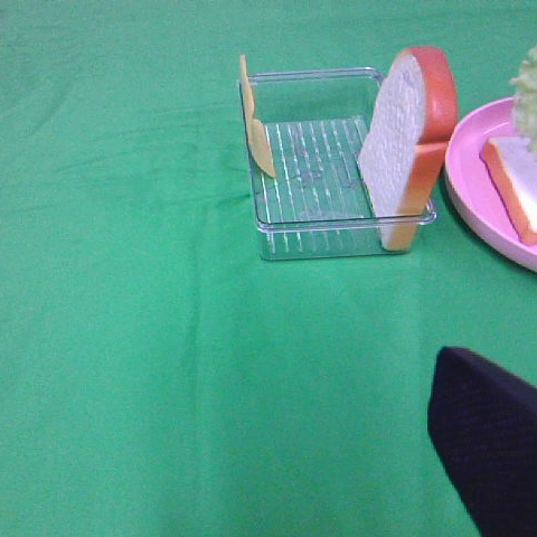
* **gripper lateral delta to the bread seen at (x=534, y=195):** 263 millimeters right.
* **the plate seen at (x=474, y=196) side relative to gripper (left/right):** Right.
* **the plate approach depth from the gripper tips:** 356 millimeters.
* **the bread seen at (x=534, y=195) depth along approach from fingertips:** 325 millimeters.
